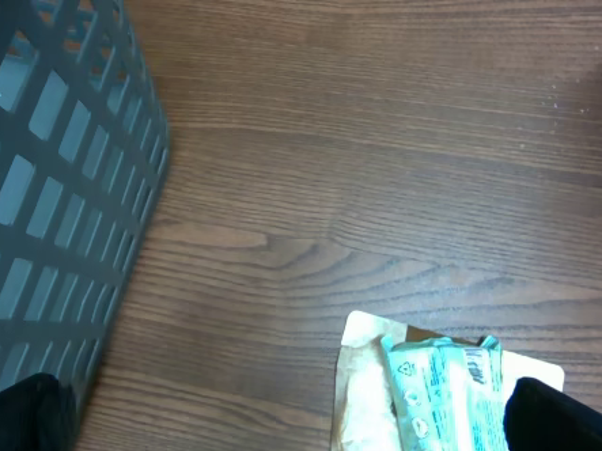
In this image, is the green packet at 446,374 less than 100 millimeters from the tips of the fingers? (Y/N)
N.
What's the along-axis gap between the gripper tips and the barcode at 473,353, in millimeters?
161 millimeters.
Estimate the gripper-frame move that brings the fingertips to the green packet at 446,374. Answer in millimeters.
Right: 109 millimeters, down: 128 millimeters and forward: 148 millimeters.
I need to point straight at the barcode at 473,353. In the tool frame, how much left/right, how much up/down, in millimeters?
Right: 131 millimeters and down: 122 millimeters.
